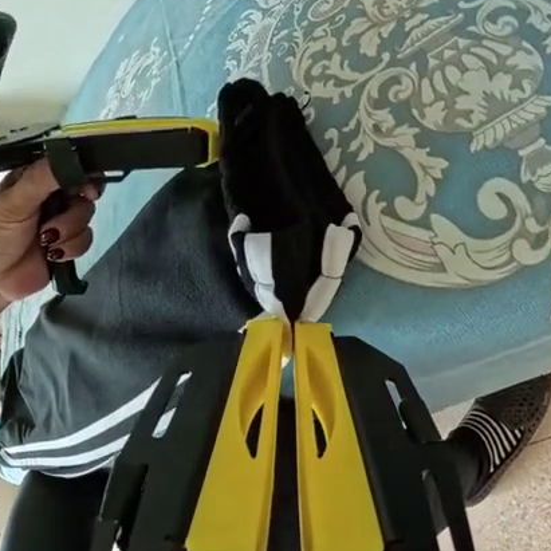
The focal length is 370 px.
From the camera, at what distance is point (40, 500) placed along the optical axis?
0.561 m

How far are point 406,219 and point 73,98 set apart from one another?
1.380 m

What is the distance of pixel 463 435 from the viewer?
0.617 meters

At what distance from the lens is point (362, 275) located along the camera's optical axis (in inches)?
8.57

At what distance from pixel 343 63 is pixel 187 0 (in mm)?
552

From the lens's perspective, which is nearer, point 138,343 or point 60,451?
point 138,343

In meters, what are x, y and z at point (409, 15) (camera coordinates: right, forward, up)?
(0.098, 0.241, 0.200)

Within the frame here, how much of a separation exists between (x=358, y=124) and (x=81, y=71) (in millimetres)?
1241

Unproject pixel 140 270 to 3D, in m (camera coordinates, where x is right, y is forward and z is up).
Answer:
(-0.139, 0.376, 0.008)

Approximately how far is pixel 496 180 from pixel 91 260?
22.99 inches

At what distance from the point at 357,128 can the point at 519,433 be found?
0.652 m

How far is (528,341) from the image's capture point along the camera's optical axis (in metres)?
0.201

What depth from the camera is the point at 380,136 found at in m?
0.231

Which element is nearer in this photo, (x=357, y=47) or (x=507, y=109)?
(x=507, y=109)

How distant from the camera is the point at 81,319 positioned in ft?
1.568

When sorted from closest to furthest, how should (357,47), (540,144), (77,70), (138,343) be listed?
(540,144) → (357,47) → (138,343) → (77,70)

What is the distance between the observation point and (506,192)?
17.0cm

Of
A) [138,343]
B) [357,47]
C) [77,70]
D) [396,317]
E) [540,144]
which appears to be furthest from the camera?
[77,70]

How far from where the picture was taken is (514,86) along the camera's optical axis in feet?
0.571

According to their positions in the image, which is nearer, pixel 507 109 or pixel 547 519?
pixel 507 109

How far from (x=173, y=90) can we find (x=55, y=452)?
60.1 centimetres

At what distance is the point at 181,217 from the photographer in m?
0.332

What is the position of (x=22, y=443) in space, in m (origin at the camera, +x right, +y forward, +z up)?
(-0.539, 0.635, -0.330)
